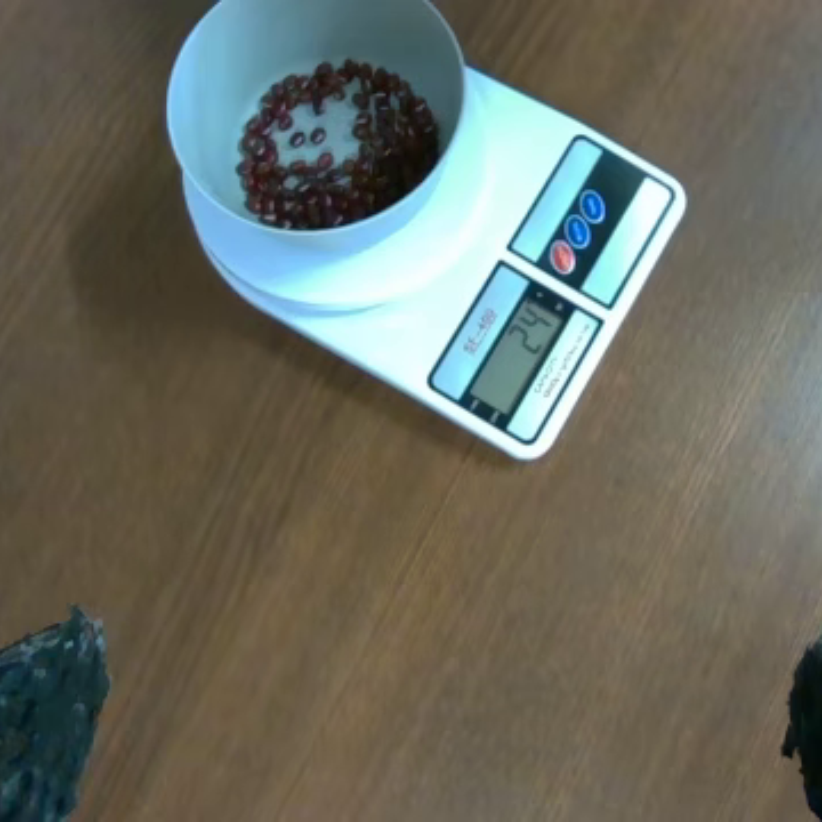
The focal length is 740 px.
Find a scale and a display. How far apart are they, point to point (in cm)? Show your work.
Scale: at (528, 250), depth ≈ 34.4 cm
Display: at (501, 380), depth ≈ 33.5 cm
Offset in the image plane ≈ 6.2 cm
Depth offset = 34.4 - 33.5 = 0.9 cm
Distance = sqrt(offset in the image plane^2 + depth offset^2) = sqrt(6.2^2 + 0.9^2) = 6.3 cm
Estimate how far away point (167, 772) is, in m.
0.33
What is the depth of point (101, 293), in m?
0.37
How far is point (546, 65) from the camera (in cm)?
38.5
